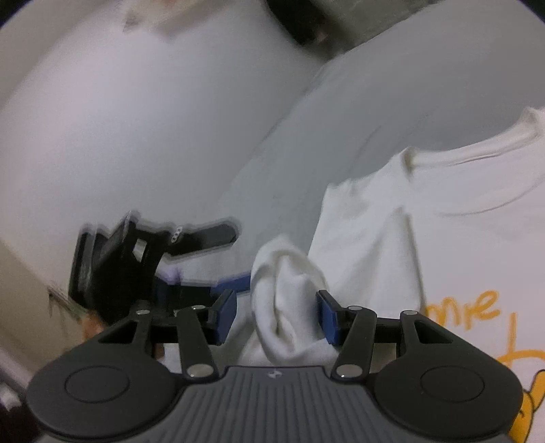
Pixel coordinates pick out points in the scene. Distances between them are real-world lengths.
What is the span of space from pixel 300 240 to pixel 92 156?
1.888 meters

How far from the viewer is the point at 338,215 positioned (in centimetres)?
22.8

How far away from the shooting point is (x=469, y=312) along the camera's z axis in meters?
0.092

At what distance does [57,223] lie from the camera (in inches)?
53.10

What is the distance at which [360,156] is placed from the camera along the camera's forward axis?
28.6 centimetres

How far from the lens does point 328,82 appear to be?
2.885 feet

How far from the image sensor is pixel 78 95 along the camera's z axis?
1300 millimetres

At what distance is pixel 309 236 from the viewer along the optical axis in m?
0.268

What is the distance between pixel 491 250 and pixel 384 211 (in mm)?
95

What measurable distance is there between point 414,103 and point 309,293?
0.285 metres

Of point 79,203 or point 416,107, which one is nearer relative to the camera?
point 416,107

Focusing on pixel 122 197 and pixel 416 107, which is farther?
pixel 122 197

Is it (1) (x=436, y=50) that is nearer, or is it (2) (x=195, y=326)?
(2) (x=195, y=326)

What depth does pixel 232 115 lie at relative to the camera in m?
1.844

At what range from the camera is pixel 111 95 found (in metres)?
1.438

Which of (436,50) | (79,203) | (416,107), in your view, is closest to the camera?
(416,107)

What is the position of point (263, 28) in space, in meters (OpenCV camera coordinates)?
(-0.108, -2.045, 1.868)

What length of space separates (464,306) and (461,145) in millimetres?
138

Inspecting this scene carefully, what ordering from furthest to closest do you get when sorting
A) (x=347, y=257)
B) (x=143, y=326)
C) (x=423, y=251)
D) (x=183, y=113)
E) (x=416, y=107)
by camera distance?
(x=183, y=113)
(x=416, y=107)
(x=347, y=257)
(x=423, y=251)
(x=143, y=326)

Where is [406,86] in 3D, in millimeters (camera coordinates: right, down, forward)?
(205, -234, 303)

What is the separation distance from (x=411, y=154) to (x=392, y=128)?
88 millimetres

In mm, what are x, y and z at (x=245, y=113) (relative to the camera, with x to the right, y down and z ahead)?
(-239, -1001, 1887)

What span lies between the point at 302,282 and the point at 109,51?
243.5 centimetres
